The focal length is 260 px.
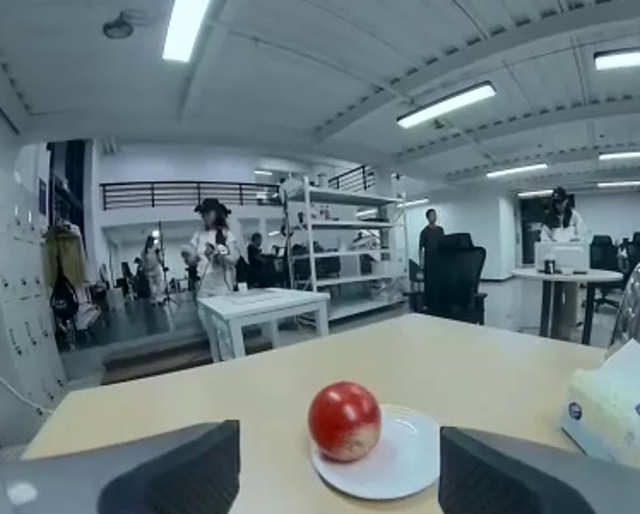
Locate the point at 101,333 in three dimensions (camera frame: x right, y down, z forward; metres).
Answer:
(-2.933, 0.893, 2.824)

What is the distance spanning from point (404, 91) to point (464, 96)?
0.63 metres

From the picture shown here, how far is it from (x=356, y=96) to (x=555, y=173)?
4540mm

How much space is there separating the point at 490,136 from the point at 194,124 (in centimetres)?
413.3

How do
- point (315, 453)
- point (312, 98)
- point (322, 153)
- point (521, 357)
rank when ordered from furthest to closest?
1. point (322, 153)
2. point (312, 98)
3. point (521, 357)
4. point (315, 453)

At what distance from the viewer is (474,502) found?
0.04 m

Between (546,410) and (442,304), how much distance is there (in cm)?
197.6

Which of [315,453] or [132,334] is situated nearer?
[315,453]

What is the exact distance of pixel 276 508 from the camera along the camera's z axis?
169 millimetres

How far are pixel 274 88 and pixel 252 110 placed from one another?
0.52 meters

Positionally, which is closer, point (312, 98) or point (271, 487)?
point (271, 487)

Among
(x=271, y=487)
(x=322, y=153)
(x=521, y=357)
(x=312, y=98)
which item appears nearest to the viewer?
(x=271, y=487)

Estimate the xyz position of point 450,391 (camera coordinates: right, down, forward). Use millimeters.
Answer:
(199, 201, 329)

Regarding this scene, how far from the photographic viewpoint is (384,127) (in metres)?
3.71

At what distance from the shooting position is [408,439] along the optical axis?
23.3cm

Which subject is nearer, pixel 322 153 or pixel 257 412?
pixel 257 412

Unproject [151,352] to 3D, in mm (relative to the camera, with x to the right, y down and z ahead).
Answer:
(-1820, 946, 2397)

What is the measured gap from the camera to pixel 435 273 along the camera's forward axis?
2103 mm

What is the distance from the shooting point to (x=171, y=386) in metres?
0.43

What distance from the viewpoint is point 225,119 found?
3.17 meters

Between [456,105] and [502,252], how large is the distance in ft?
11.10

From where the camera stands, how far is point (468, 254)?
6.421 feet

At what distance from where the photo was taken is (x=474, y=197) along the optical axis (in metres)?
4.80
